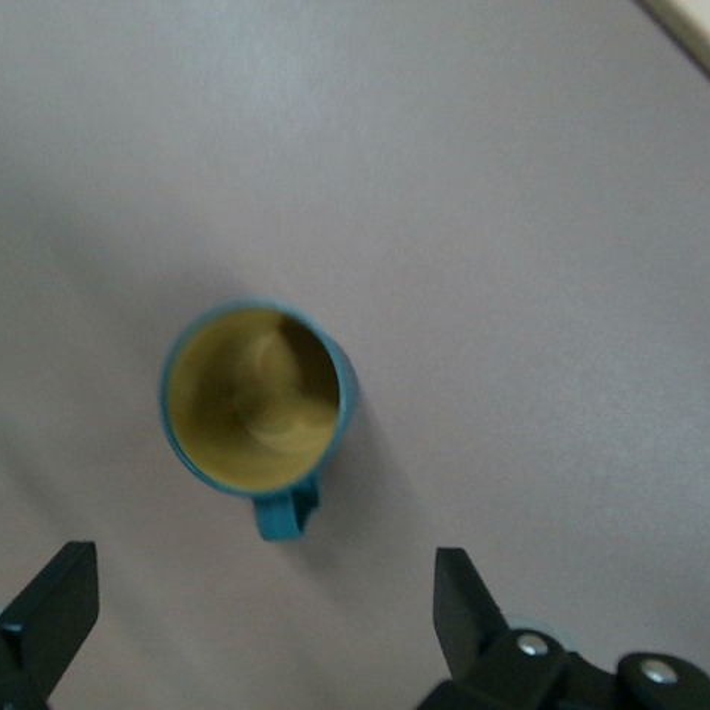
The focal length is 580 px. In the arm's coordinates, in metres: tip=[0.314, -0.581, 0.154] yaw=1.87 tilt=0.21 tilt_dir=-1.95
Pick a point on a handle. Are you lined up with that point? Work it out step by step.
Handle: at (284, 514)
Going straight down, the gripper lands at: (332, 481)
Error right in the image ≈ -0.012 m
Error up in the image ≈ -0.001 m
Image right, in the arm's axes = (cos(yaw), sin(yaw)) = (cos(1.87), sin(1.87)) = (-0.295, 0.956)
Image up, in the arm's axes = (-sin(yaw), cos(yaw)) = (-0.956, -0.295)
Move = error right · image right + error up · image up = -0.012 · (-0.295, 0.956) + (-0.001) · (-0.956, -0.295) = (0.004, -0.011) m
Target = tip + move = (0.314, -0.581) + (0.004, -0.011) = (0.318, -0.592) m
Distance to move = √(0.004² + (-0.011)²) = 0.012 m
Lined up (within 0.02 m)? 0.012 < 0.02, so yes
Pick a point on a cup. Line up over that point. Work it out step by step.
Cup: at (258, 385)
Going straight down, the gripper lands at: (332, 481)
Error right in the image ≈ -0.041 m
Error up in the image ≈ 0.056 m
Image right, in the arm's axes = (cos(yaw), sin(yaw)) = (cos(1.87), sin(1.87)) = (-0.295, 0.956)
Image up, in the arm's axes = (-sin(yaw), cos(yaw)) = (-0.956, -0.295)
Move = error right · image right + error up · image up = -0.041 · (-0.295, 0.956) + 0.056 · (-0.956, -0.295) = (-0.041, -0.056) m
Target = tip + move = (0.314, -0.581) + (-0.041, -0.056) = (0.273, -0.637) m
Distance to move = √((-0.041)² + (-0.056)²) = 0.069 m
Lined up to begin with (within 0.02 m)? 0.069 ≥ 0.02, so no
